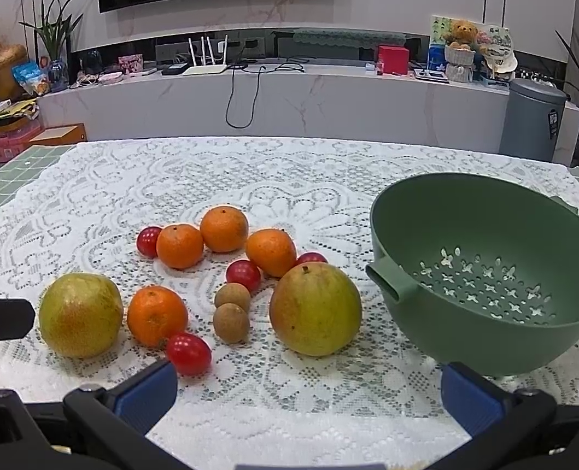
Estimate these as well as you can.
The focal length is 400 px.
Query: How far is the spot at column 456, row 311 from me, looking through this camera?
a: 80 cm
b: 33 cm
c: 51 cm
d: 21 cm
Result: d
Query: From where this photo was taken, how far away is the spot at column 135, row 103?
a: 374 cm
b: 95 cm
c: 48 cm
d: 188 cm
Result: d
Query: Who's farther from the camera here, the spot at column 87, row 39 or the spot at column 533, row 85?
a: the spot at column 533, row 85
b: the spot at column 87, row 39
Result: b
Query: Taking depth into account, what's the distance between the spot at column 456, row 311 and the spot at column 425, row 440?
a: 9 cm
b: 4 cm
c: 2 cm
Result: a
Query: Going by depth from the camera, is the spot at column 225, row 223 the nearer one relative to the spot at column 198, row 174?
a: No
b: Yes
Result: b
Query: In this picture, how far from the camera is the spot at column 425, row 440?
a: 77 cm
b: 41 cm
c: 22 cm
Result: c
Query: If you measured straight from the spot at column 87, row 39 to the spot at column 533, row 85 with a ruler, what would you get?
a: 34 cm
b: 64 cm
c: 121 cm
d: 229 cm
Result: d
